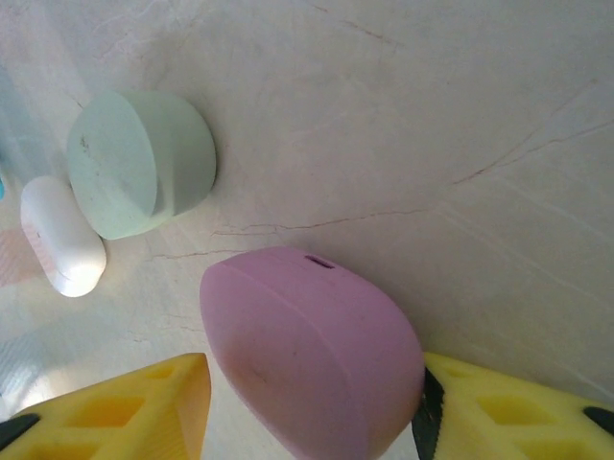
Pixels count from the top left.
Prompt: Estimate the distance from the camera to the purple pebble-shaped charging case at (307,359). Measure in metres. Return JSON.
Response: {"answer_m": 0.071}

Prompt: I'd like to know the distance between the purple pebble-shaped charging case at (307,359) and pixel (286,178). Measure in metres. Return JSON.
Response: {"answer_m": 0.051}

Prompt: From where this photo was taken, how far away is pixel (286,178) in metres? Return JSON.
Response: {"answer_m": 0.103}

